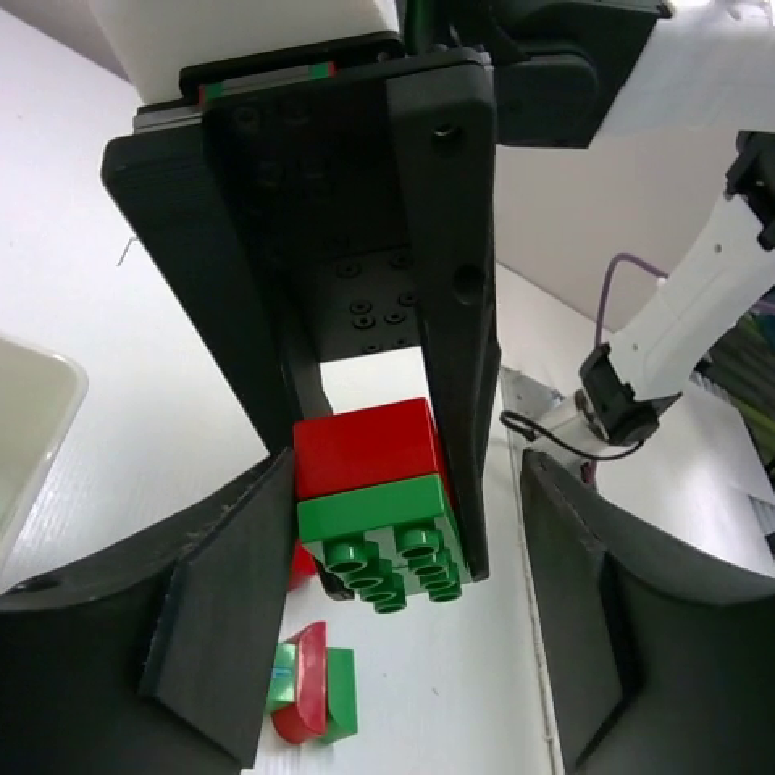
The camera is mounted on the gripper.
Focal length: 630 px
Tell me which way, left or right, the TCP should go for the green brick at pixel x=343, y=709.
Left, I think.
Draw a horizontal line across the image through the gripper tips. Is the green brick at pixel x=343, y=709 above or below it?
The green brick at pixel x=343, y=709 appears below the gripper tips in the image.
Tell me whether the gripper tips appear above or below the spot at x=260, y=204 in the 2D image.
The gripper tips appear below the spot at x=260, y=204 in the 2D image.
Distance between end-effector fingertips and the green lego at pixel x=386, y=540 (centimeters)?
About 1.8 cm straight-line.
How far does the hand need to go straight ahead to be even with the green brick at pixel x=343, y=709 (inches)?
Something like 0.4 in.
